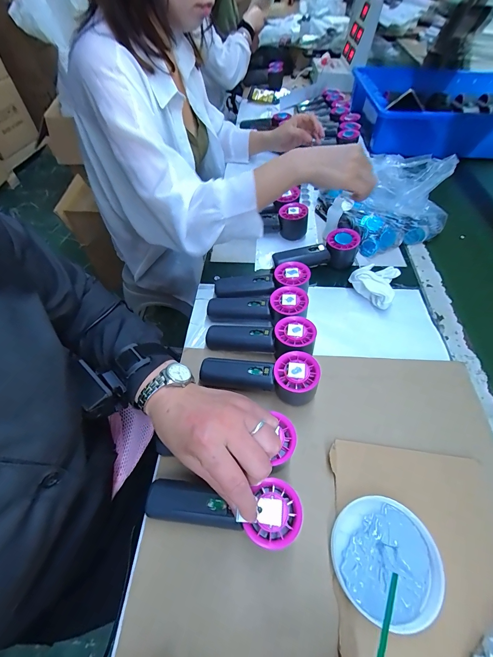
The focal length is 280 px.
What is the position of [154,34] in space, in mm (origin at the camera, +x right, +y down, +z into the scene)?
(-148, -471, 455)

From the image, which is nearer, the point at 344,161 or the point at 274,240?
the point at 344,161

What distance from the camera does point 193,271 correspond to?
77.6cm

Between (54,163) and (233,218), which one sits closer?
(233,218)

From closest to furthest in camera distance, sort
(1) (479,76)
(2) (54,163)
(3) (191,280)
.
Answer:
1. (3) (191,280)
2. (1) (479,76)
3. (2) (54,163)

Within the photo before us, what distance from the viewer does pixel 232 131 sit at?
2.517ft

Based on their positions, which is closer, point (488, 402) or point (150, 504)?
point (150, 504)

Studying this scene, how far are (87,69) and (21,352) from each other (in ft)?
1.568

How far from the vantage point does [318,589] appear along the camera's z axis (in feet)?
0.908

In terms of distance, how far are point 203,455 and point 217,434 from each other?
20 millimetres

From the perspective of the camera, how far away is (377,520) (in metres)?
0.301

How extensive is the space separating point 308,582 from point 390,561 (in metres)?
0.085

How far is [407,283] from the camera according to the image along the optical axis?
518 millimetres

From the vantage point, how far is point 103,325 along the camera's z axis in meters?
0.318

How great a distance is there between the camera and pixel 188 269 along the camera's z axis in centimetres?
77.4

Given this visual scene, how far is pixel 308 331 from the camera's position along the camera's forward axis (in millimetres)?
393

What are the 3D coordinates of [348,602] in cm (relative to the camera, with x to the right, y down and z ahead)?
(9.6, 25.8, 26.7)

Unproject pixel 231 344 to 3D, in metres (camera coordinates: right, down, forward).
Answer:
(-0.022, 0.023, 0.418)

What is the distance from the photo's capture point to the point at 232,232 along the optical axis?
1.508 ft

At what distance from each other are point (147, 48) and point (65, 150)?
1.556 metres

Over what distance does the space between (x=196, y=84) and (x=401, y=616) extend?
92.9 cm

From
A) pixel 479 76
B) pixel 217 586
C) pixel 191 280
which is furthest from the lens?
pixel 479 76

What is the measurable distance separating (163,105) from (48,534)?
0.637m
